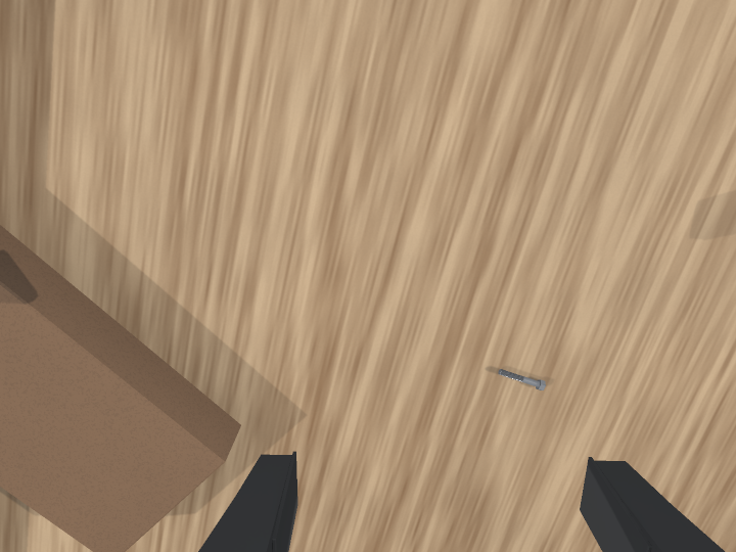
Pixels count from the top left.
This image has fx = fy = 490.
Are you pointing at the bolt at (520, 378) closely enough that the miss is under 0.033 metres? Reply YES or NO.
NO
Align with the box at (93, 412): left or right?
The answer is left.
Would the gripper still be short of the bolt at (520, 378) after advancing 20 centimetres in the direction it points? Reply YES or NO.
NO
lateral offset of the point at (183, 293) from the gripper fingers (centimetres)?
My estimate is 10.4 centimetres left.
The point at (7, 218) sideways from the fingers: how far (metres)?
Roughly 0.179 metres left.
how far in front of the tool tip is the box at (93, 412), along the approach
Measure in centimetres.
9.2 centimetres from the fingertips.
